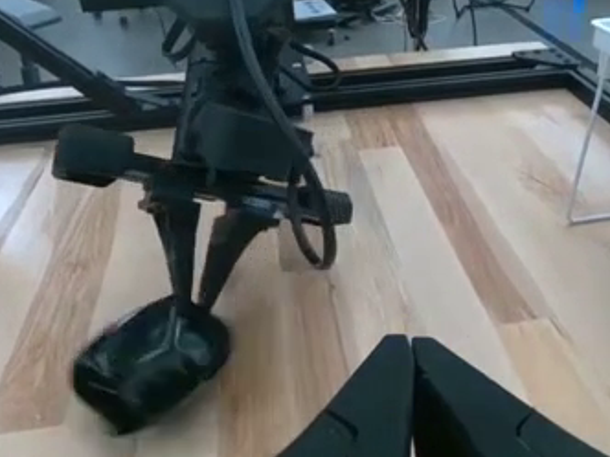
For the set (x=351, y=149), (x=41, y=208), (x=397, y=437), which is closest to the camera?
(x=397, y=437)

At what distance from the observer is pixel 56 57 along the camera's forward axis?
0.641 m

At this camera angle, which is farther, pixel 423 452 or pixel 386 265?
pixel 386 265

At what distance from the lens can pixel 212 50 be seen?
350 millimetres

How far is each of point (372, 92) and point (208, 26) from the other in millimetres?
386

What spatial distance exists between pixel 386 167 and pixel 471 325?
0.223 m

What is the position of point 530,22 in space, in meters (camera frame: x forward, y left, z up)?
(3.566, -1.361, 1.240)

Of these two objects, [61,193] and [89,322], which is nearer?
[89,322]

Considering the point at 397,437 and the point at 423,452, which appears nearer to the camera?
the point at 397,437

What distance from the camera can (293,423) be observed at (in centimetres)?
32.8

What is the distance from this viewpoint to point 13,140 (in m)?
0.677

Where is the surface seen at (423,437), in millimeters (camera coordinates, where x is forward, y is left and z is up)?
(86, -18, -31)

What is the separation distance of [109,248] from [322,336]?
0.672 ft

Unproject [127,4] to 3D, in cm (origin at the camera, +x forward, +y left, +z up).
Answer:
(104.4, 29.4, 37.3)

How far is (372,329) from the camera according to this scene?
385mm

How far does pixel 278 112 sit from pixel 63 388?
20.8 cm

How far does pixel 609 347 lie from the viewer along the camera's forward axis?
0.351 metres

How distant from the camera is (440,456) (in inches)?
3.09

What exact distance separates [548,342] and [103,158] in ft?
0.956

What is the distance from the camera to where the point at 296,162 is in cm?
36.0

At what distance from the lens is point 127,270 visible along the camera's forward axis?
46.1 centimetres

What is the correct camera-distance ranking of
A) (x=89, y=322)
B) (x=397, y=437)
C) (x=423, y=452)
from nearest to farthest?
(x=397, y=437) < (x=423, y=452) < (x=89, y=322)

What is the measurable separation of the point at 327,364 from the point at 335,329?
1.25 inches
